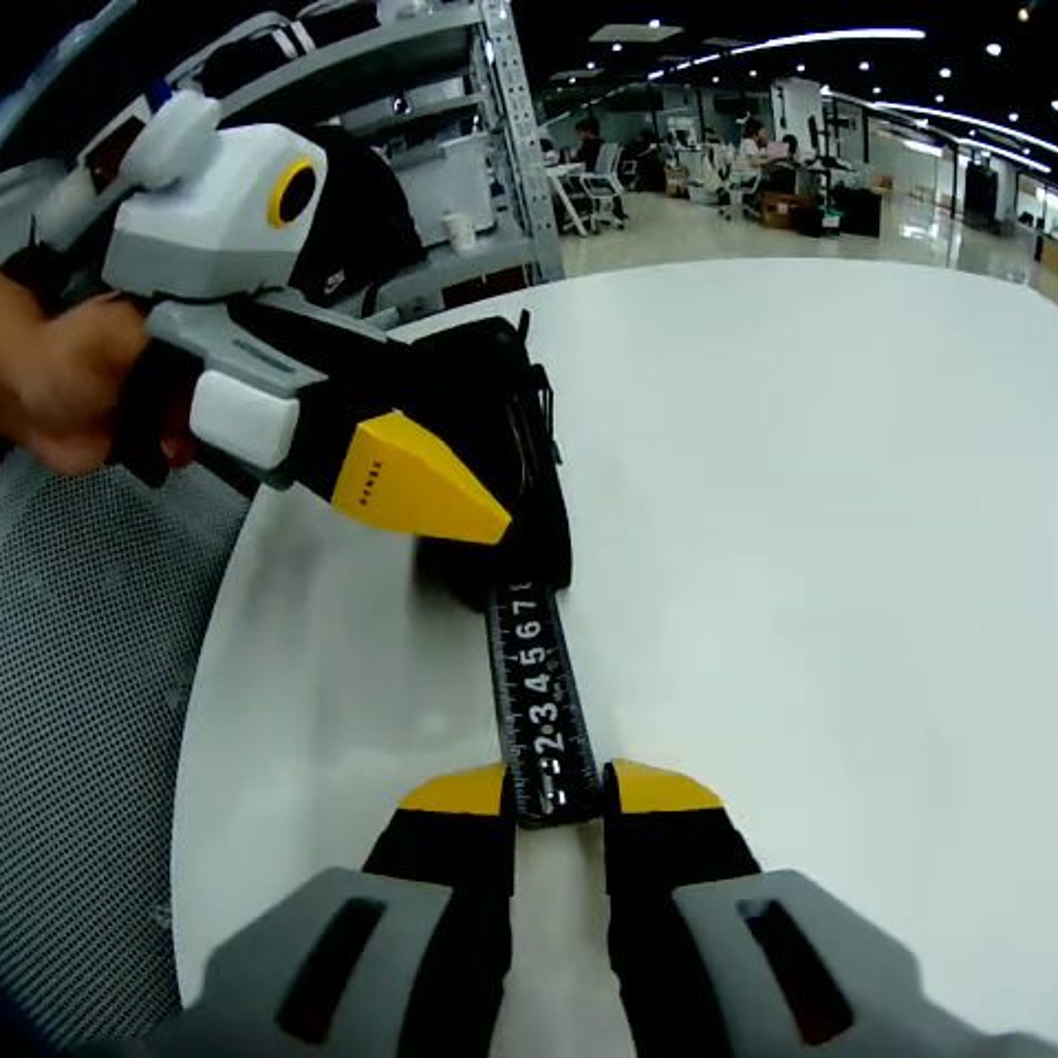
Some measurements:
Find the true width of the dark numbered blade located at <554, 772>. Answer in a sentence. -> Side to side, the width of the dark numbered blade located at <554, 772> is about 2.4 centimeters.
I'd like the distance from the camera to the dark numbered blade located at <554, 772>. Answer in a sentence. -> The range from the camera to the dark numbered blade located at <554, 772> is 11.3 centimeters.
